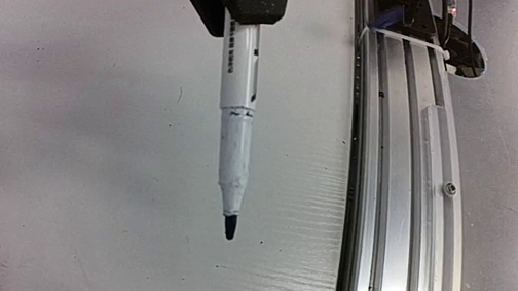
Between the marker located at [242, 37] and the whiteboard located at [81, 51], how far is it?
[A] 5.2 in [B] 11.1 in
B
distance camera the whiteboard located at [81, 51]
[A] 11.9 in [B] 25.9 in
A
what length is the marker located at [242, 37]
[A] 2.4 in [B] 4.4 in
A
